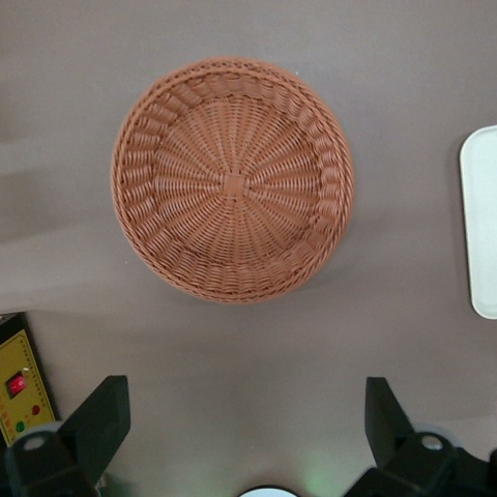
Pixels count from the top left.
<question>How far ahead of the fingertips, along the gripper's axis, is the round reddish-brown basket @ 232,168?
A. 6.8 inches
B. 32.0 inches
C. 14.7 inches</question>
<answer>C</answer>
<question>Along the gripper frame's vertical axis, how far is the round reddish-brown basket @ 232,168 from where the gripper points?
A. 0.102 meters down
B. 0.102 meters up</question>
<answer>B</answer>
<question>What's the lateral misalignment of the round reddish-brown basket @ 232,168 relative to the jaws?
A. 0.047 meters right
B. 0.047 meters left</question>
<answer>B</answer>
